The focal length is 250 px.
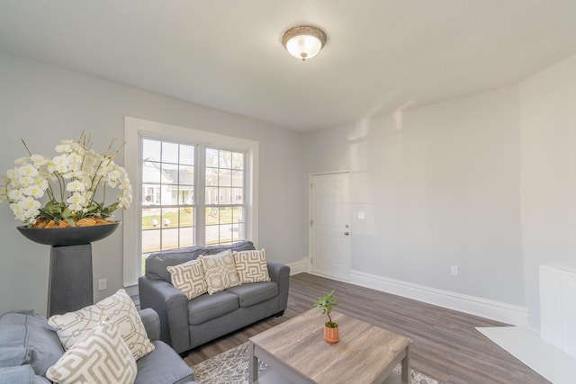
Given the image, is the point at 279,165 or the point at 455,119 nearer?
the point at 455,119

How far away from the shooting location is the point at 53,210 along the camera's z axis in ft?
6.09

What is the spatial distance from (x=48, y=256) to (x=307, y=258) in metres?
3.84

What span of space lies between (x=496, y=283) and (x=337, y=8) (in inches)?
137

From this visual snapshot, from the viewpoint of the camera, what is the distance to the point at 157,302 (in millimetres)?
2381

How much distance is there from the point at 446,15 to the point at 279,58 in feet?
4.51

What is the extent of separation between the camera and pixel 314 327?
201 centimetres

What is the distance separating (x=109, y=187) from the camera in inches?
113

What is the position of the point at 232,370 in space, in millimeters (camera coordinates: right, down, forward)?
(-462, 1494, 2125)

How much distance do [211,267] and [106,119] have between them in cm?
208

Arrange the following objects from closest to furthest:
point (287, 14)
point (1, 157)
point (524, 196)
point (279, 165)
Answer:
point (287, 14) → point (1, 157) → point (524, 196) → point (279, 165)

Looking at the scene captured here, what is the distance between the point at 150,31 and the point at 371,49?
1.88 metres

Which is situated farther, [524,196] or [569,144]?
[524,196]

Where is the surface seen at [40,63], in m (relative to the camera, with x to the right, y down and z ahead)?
(-2.47, -1.28, 2.54)

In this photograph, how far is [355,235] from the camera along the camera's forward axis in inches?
174

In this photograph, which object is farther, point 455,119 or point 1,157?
point 455,119

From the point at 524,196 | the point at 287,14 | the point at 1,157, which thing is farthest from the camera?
the point at 524,196

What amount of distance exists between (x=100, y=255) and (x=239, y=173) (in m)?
2.21

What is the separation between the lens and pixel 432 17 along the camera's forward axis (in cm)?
190

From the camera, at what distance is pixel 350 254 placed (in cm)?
446

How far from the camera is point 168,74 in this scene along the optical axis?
109 inches

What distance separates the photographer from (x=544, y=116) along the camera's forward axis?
8.83 feet

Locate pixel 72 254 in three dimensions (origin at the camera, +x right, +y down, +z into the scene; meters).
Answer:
(-1.58, 0.46, 1.87)
